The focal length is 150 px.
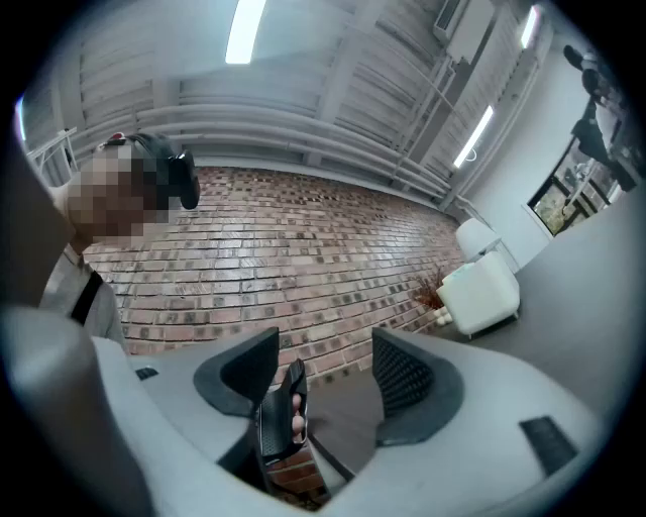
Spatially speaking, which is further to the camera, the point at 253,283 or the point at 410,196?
the point at 410,196

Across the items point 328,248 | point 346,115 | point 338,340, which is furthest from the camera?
point 346,115

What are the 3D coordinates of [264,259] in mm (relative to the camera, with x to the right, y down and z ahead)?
(-285, 10, 703)

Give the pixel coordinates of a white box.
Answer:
(482, 294)

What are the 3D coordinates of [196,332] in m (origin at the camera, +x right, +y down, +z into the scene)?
(-0.458, 0.271, 0.417)

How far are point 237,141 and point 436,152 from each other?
3037mm

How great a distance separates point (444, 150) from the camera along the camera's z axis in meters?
2.00

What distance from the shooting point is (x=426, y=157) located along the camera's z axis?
1.78 meters

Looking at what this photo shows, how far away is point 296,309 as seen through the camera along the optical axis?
0.61 metres

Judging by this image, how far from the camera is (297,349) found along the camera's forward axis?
509mm

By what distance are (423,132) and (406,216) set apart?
131.4 cm

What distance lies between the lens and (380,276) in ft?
2.92

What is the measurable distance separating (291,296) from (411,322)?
66.8cm

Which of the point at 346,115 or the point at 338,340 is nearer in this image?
the point at 338,340

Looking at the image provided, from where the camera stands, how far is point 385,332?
0.265ft

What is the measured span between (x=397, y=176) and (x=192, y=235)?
2415 mm

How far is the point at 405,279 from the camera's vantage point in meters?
0.95

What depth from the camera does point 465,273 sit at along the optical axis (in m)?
0.25
